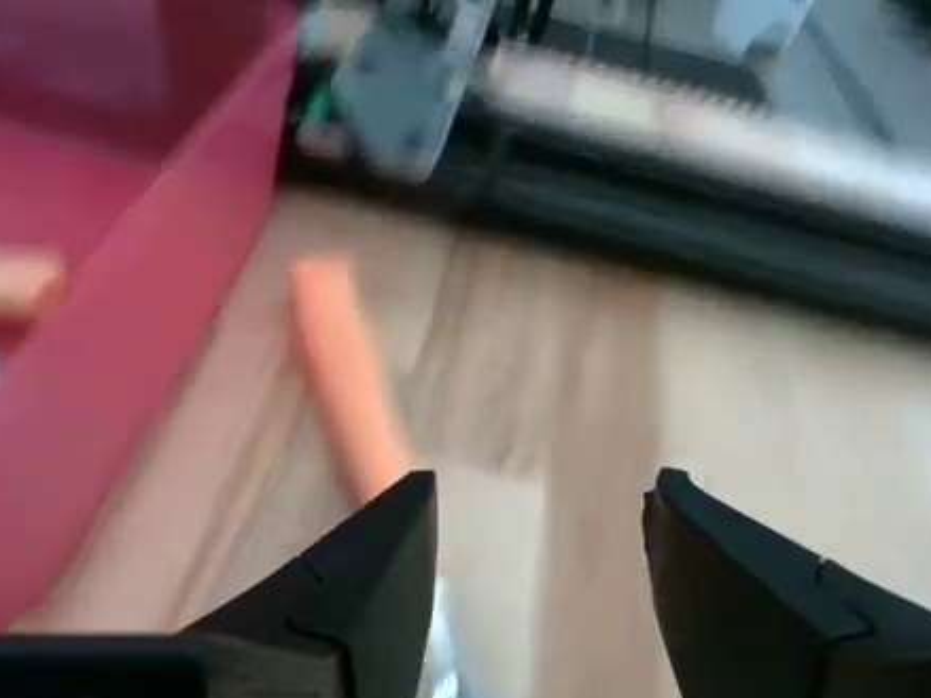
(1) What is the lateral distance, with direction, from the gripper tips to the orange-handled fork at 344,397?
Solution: Just about 4.6 centimeters left.
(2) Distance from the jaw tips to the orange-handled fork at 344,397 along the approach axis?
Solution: Approximately 8.3 centimeters.
